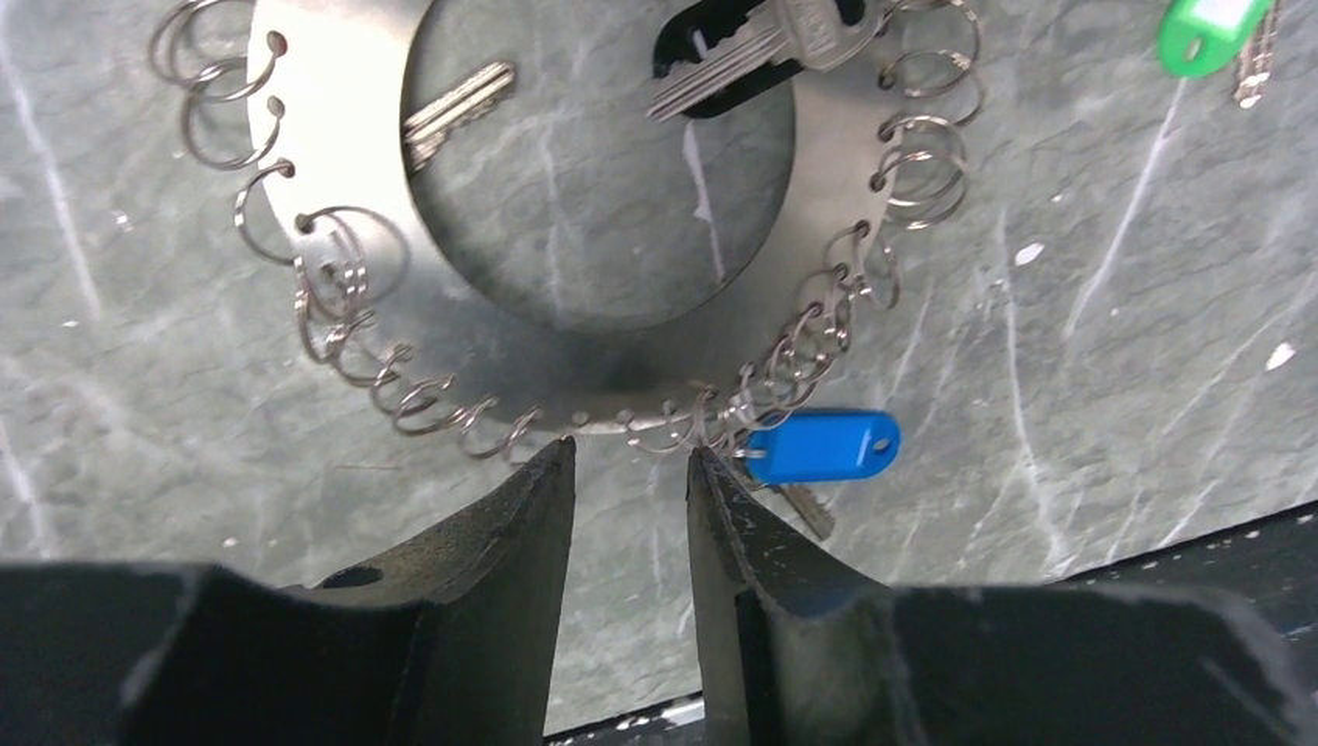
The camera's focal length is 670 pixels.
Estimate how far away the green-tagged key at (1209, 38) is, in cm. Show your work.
Actual span ≈ 2.1 cm
Endpoints: (1160, 38), (1248, 38)
Apparent span = 1248 − 1160 = 88 px
Depth = focal length × actual span ÷ apparent span = 670 × 2.1 ÷ 88 = 16.0 cm
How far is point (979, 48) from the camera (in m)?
0.155
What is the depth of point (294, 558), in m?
0.190
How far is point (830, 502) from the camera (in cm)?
21.2
